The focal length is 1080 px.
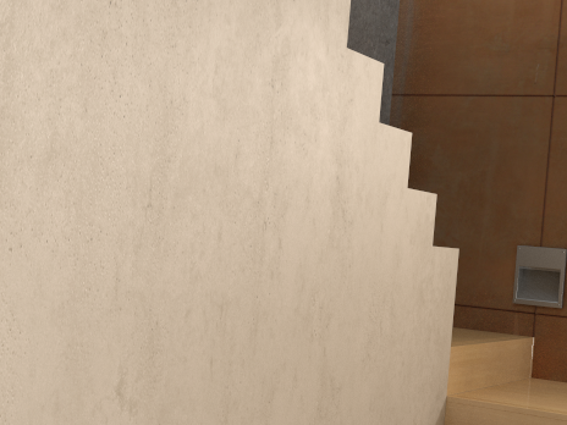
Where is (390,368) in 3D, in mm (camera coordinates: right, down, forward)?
(346, 505, 3500)

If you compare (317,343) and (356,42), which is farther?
(356,42)

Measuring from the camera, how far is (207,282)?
2570mm

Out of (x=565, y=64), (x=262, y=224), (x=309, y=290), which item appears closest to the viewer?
(x=262, y=224)

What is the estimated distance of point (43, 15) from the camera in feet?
6.73

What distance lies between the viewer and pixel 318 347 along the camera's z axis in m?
3.07

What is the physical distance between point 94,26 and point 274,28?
69 centimetres

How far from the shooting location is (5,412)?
2.02 m

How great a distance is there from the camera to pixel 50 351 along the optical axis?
2120 mm

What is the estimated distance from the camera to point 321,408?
10.2 feet

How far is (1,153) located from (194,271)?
0.67 metres

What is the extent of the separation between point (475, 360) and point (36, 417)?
2.42 meters

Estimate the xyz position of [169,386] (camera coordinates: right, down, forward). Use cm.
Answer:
(-26, 40, 246)

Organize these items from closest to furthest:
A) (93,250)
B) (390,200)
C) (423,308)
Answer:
1. (93,250)
2. (390,200)
3. (423,308)

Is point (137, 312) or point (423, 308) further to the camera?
point (423, 308)

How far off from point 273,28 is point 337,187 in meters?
0.56

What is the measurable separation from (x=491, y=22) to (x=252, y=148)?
262 centimetres

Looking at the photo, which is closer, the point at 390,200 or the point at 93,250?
the point at 93,250

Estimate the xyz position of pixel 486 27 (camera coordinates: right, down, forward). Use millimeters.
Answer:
(936, -851, 5015)

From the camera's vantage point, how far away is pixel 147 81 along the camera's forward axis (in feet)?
7.64

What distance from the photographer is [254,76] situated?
2.70 m

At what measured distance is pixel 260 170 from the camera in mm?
2747

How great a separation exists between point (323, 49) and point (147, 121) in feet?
2.63
